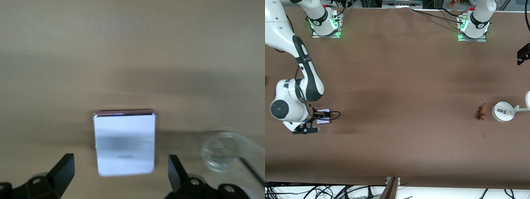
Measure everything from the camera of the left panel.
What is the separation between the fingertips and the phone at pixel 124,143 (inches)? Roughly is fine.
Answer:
2 inches.
